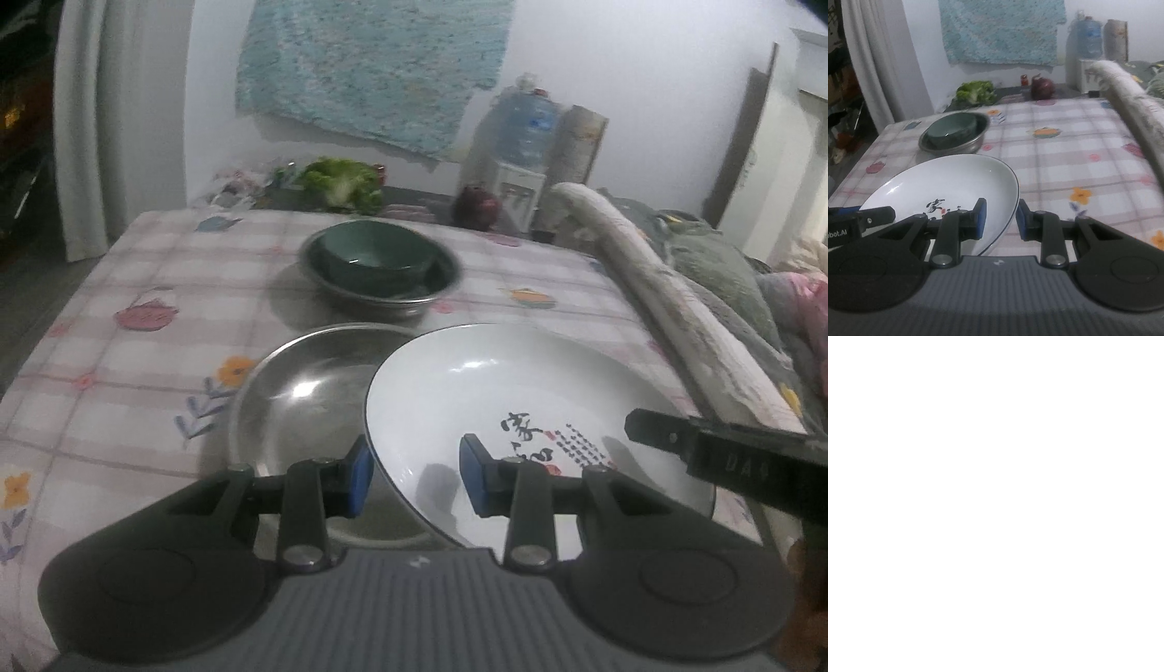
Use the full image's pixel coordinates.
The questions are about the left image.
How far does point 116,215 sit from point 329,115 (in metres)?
1.198

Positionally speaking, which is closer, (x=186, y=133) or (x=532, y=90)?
(x=186, y=133)

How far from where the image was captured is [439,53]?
1572 mm

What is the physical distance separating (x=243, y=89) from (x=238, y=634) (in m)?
2.327

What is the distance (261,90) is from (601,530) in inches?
89.60

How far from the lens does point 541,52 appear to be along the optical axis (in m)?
1.526

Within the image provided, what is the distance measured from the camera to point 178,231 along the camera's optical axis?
0.452 m

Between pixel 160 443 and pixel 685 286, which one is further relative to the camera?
pixel 685 286

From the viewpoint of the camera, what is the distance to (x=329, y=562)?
6.0 cm

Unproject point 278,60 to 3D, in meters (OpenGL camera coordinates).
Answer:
(-0.716, 1.511, -1.483)

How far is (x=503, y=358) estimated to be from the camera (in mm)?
226

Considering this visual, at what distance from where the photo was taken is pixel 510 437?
0.191 m

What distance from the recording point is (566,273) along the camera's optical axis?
56.8 centimetres

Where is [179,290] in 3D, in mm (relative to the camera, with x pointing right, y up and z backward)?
(-257, 67, -359)

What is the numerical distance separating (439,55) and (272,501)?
7.172 ft

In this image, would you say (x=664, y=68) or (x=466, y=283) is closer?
(x=466, y=283)

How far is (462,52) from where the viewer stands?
1.568 m
